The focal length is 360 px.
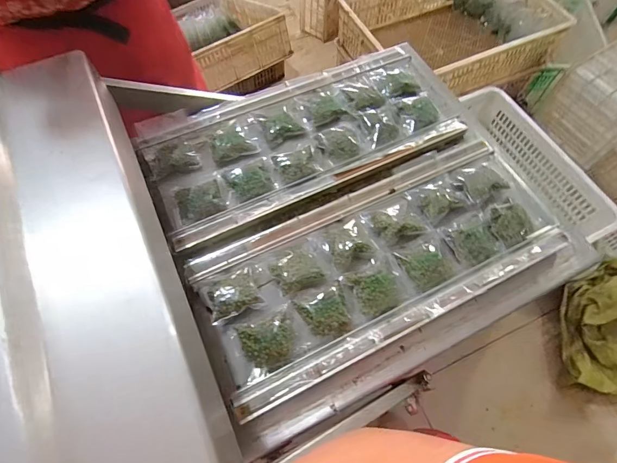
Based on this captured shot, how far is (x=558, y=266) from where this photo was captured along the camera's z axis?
63.8 cm

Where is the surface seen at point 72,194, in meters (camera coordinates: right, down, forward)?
(-0.294, -0.046, 0.457)

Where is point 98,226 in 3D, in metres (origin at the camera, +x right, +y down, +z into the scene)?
(-0.250, -0.006, 0.436)

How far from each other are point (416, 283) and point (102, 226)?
45.3cm

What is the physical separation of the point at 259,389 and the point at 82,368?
9.21 inches

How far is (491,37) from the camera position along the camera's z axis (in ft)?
4.51

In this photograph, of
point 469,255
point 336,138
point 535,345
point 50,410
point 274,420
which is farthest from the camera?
point 535,345

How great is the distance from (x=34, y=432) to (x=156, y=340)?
0.402ft

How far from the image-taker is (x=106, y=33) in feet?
2.48

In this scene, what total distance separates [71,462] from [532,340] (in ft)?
4.78

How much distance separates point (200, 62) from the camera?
1377mm

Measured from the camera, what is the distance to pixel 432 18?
145.2 centimetres

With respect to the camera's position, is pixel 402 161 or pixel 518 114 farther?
pixel 518 114

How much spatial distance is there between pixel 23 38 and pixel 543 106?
5.645ft

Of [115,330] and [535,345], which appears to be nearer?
[115,330]

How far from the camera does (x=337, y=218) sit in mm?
638

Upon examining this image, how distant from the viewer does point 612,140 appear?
125.4 cm

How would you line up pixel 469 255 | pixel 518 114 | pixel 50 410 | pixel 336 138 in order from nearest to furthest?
1. pixel 50 410
2. pixel 469 255
3. pixel 336 138
4. pixel 518 114

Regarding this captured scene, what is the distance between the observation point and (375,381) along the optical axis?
1.820 ft

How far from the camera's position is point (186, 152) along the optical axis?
691mm

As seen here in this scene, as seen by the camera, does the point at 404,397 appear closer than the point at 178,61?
Yes

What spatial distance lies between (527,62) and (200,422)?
4.965 feet

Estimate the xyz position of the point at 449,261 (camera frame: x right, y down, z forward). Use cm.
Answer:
(23.9, 5.0, 60.3)
